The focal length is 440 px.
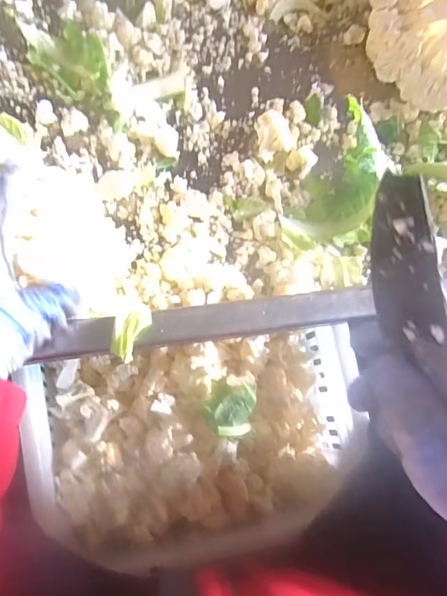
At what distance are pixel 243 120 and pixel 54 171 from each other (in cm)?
15.6

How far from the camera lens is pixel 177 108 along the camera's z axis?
14.90 inches

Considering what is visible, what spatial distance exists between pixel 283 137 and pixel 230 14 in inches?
4.78

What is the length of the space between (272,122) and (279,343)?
0.251 m

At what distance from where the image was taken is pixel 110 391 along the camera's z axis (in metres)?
0.472

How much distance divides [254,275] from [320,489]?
0.292 m

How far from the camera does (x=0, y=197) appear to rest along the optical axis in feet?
0.793

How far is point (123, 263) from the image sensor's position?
0.334 meters

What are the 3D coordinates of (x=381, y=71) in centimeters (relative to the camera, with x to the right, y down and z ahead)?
(12.4, -17.5, 38.9)

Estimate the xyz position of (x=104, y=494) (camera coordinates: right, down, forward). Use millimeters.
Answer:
(-128, 211, 439)

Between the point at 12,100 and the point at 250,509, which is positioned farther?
the point at 250,509

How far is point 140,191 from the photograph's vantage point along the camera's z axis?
1.152ft

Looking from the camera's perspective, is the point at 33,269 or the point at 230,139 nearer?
the point at 33,269

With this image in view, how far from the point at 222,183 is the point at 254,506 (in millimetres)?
336

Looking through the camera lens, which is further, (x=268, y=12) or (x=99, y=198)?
(x=268, y=12)

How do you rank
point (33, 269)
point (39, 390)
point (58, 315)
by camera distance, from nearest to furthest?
point (58, 315), point (33, 269), point (39, 390)

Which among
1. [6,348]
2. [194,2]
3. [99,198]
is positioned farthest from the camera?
[194,2]

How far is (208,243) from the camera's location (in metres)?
0.347

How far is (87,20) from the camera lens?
37.9 centimetres

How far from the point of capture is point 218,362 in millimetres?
477

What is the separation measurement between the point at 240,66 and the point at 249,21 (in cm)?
3.9

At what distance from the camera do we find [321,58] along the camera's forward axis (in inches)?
16.26

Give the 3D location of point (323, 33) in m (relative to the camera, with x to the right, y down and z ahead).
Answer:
(0.082, -0.218, 0.416)
